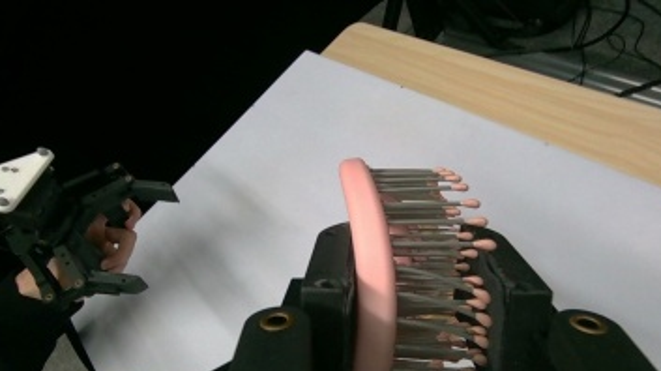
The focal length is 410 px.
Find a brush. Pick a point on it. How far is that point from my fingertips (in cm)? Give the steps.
Where the fingertips would meet: at (398, 248), depth ≈ 11.2 cm
Brush: at (424, 323), depth ≈ 8.6 cm
Ahead = object depth − fingertip depth = 8.6 − 11.2 = -2.6 cm
Right of the fingertips ≈ 0.3 cm
Down from the fingertips ≈ 1.4 cm
Distance = √(ahead² + right² + down²) = √((-2.6)² + 0.3² + 1.4²) = 3.0 cm
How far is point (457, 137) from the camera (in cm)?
45.0
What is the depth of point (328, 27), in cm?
135.4
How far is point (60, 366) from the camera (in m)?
1.373
